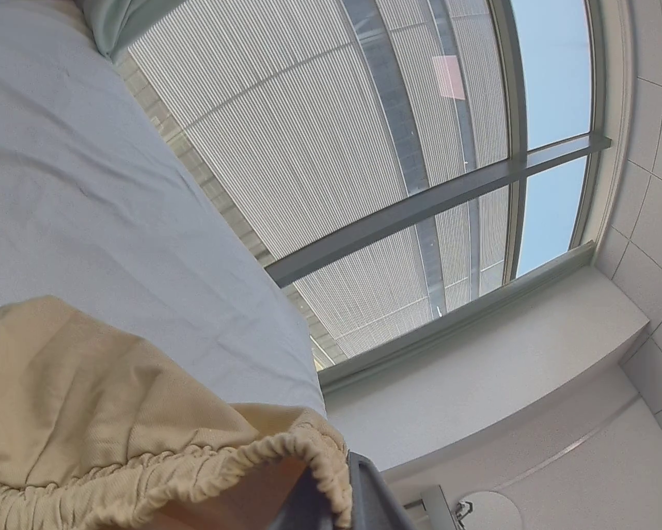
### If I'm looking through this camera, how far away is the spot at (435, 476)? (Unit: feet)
5.6 ft

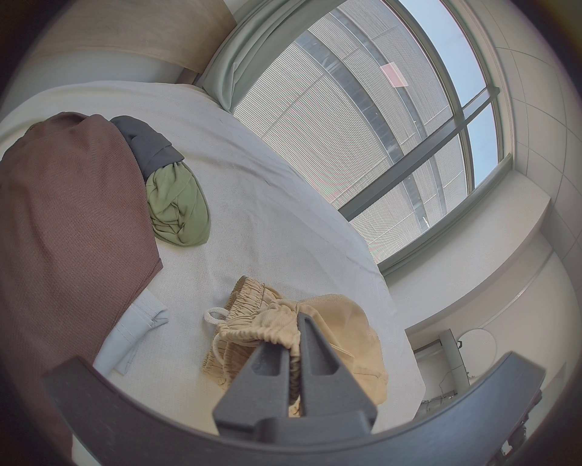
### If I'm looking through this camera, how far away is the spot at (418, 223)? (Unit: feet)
5.1 ft

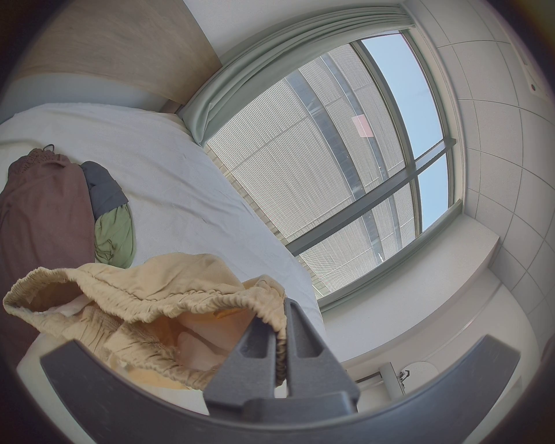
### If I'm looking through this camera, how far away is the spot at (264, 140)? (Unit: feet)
3.6 ft

